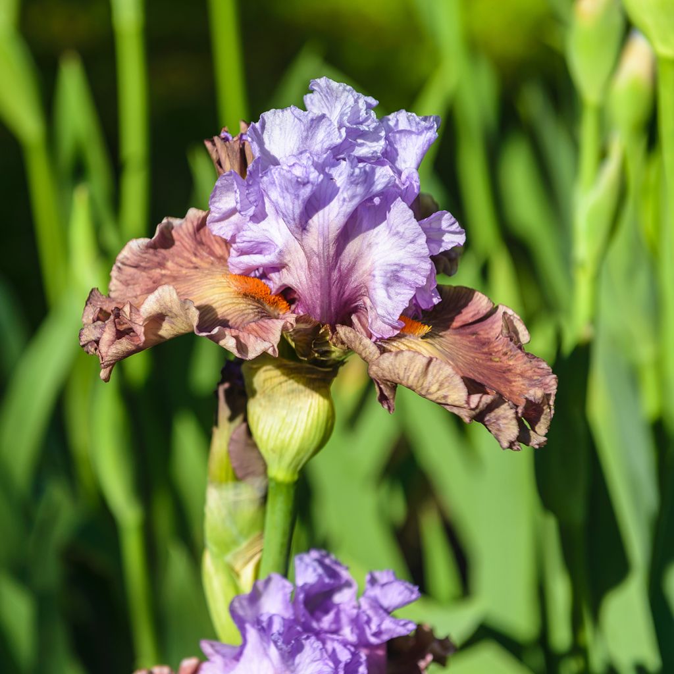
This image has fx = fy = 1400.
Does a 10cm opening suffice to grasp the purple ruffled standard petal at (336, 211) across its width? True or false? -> true
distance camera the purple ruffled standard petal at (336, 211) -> approximately 35.1cm
